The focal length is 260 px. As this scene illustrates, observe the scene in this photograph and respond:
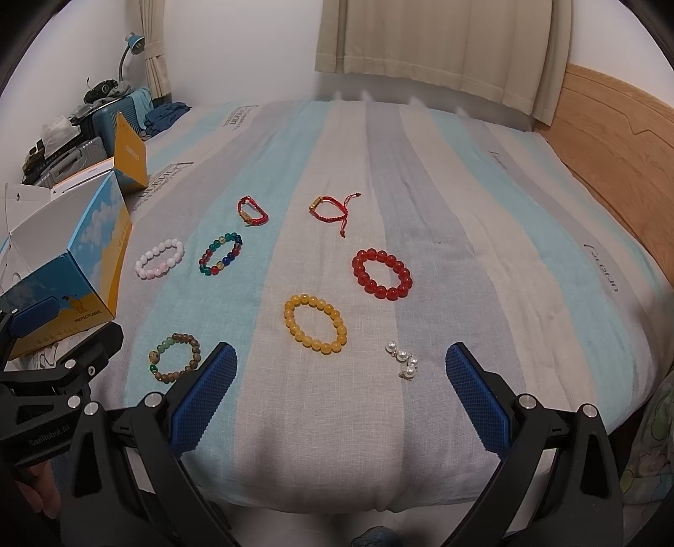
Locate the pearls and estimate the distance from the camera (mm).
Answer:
(402, 358), 237 mm

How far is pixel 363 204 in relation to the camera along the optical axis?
1.374ft

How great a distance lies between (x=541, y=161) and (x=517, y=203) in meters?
0.608

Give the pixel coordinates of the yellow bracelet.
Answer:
(316, 324)

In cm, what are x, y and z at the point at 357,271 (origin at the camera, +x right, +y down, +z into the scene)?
(1.5, -0.3, 30.8)

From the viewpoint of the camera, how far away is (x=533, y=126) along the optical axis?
1013 millimetres

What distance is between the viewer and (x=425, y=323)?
0.876 ft

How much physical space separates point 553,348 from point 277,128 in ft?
3.061

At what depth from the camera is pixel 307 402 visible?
204 millimetres

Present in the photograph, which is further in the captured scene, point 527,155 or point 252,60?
point 252,60

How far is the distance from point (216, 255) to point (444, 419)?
0.329 metres

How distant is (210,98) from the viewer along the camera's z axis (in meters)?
0.983

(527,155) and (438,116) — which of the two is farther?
(438,116)

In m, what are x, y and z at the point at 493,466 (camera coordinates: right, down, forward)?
(0.136, 0.176, 0.158)

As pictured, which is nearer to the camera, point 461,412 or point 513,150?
point 461,412

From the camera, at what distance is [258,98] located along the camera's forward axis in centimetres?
102.3

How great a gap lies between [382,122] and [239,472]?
1.021 meters

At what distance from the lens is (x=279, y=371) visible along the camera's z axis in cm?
22.2

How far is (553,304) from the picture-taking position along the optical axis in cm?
29.0
